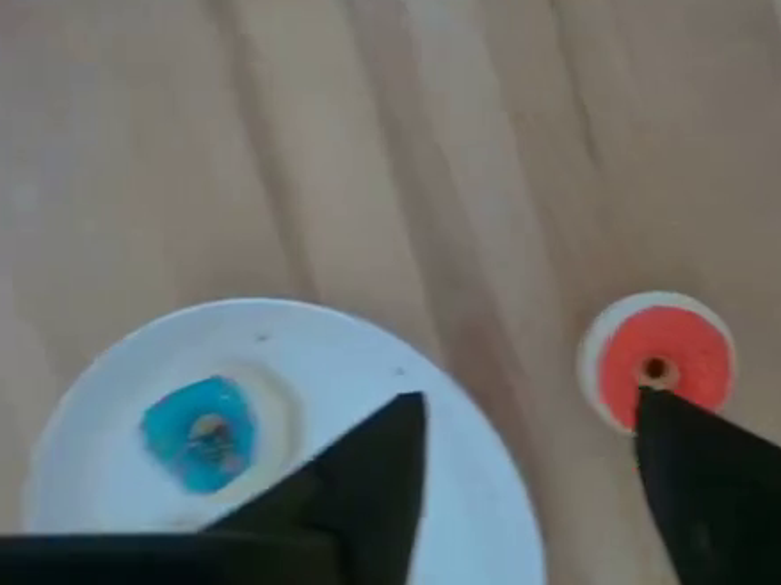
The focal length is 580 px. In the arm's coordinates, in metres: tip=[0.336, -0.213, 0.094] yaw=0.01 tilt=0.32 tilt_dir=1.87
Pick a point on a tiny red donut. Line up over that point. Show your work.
Tiny red donut: pixel (659, 349)
Spot straight below the gripper: (528, 343)
Error right in the picture ≈ 0.043 m
Error up in the picture ≈ 0.001 m
Picture right, in the arm's axes = (cos(yaw), sin(yaw)) = (cos(0.01), sin(0.01)) = (1.000, 0.010)
Picture up, in the arm's axes = (-sin(yaw), cos(yaw)) = (-0.010, 1.000)
Move = error right × picture right + error up × picture up = 0.043 × (1.000, 0.010) + 0.001 × (-0.010, 1.000) = (0.043, 0.001) m
Goal = tip + move = (0.336, -0.213) + (0.043, 0.001) = (0.379, -0.212) m
Length of the move = √(0.043² + 0.001²) = 0.043 m
Already lined up (within 0.02 m)? 0.043 ≥ 0.02, so no
